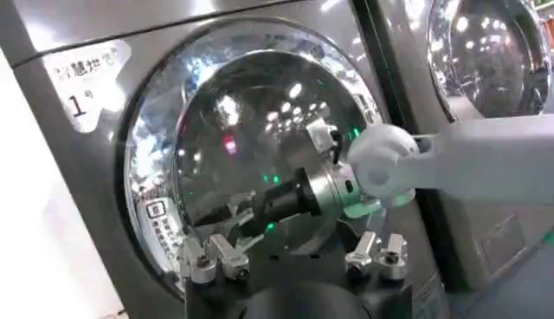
1. Distance from camera to pixel (517, 22): does it exceed 40cm? Yes or no?
yes
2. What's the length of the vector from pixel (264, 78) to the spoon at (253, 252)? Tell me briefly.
No spoon in view, so I can't say.
3. So how far away from us is the door at (251, 129) in this picture? Tell me briefly.
I'd say 55.1cm.
